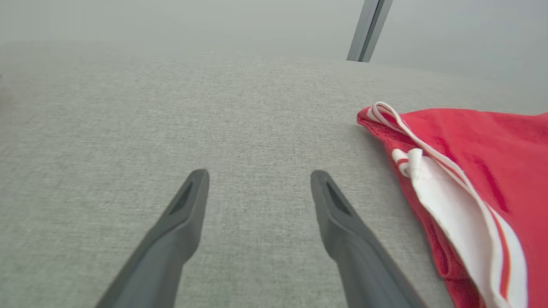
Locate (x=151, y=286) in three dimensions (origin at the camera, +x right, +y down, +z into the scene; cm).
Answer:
(-2.9, 3.1, 6.1)

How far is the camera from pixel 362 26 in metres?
0.605

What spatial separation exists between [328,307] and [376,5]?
0.641 m

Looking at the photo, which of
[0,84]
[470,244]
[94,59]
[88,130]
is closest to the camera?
[470,244]

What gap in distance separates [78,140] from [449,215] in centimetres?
24.1

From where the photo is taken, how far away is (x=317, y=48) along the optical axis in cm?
63.2

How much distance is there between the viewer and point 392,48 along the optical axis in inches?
25.41

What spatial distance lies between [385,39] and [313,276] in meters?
0.646

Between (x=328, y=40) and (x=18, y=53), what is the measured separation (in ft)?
1.804

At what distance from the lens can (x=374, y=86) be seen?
29.0 cm

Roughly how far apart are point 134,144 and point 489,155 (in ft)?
0.865

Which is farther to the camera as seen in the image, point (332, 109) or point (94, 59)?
point (94, 59)

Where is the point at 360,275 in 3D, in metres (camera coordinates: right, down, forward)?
(0.022, 0.030, 0.067)

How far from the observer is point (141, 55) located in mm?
297

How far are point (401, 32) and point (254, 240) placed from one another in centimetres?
65.5

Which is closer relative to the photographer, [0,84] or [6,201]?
[6,201]

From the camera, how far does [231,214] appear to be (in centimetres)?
14.9

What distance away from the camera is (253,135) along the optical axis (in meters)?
0.201

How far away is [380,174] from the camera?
0.608ft

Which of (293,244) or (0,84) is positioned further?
(0,84)

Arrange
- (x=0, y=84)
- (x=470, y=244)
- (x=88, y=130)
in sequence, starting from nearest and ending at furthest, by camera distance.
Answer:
(x=470, y=244)
(x=88, y=130)
(x=0, y=84)

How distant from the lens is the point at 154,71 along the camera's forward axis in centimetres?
26.8

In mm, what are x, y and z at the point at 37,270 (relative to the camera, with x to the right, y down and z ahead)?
(-110, 54, 118)
